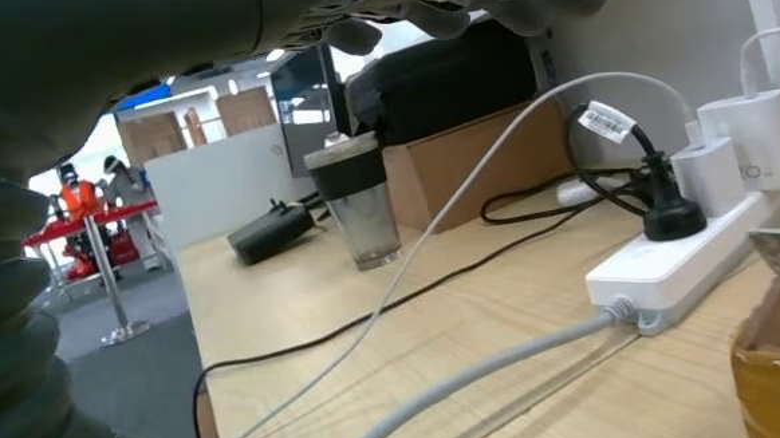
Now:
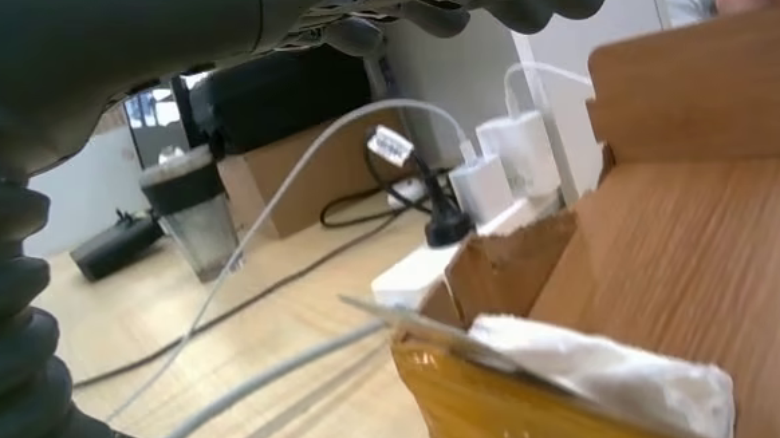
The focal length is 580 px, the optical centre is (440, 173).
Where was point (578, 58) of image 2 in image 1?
out of view
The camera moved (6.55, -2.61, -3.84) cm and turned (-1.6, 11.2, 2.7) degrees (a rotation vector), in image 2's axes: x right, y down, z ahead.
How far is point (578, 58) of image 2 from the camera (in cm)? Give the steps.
Same point in image 1: out of view, so can't triangulate
Depth by eye: about 46.6 cm
